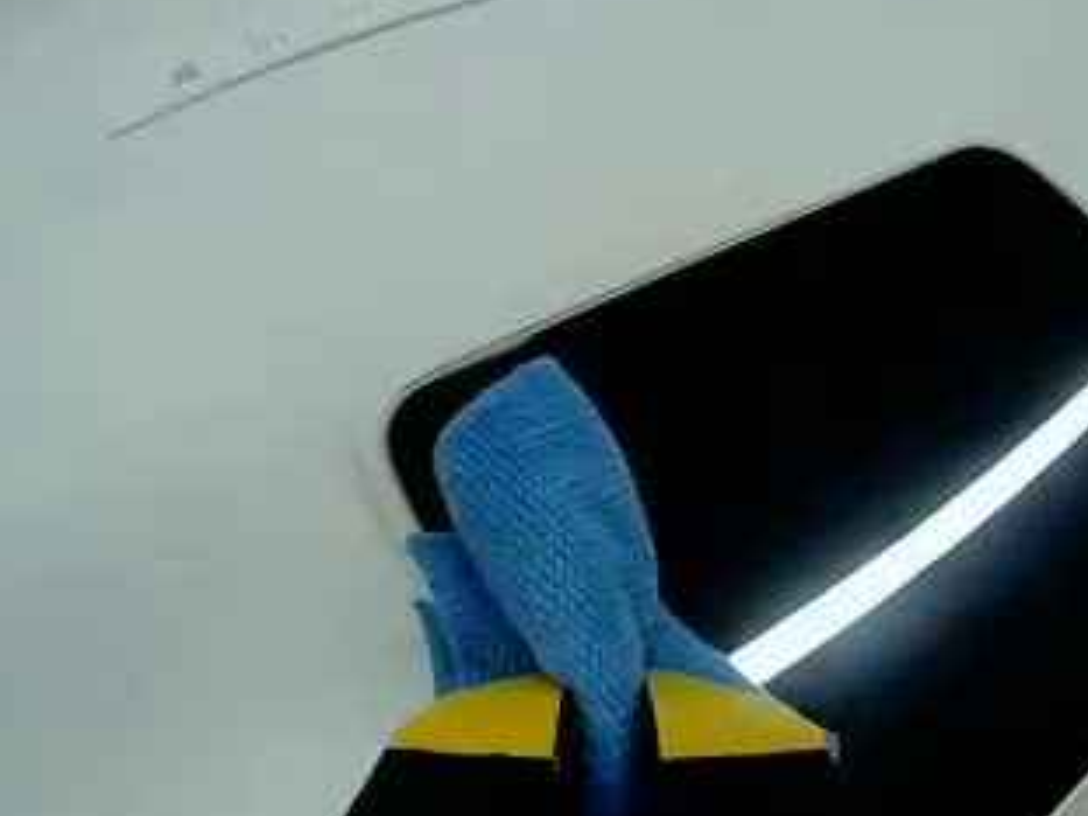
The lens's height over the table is 14.4 cm.
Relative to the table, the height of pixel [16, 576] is 0.0 cm.
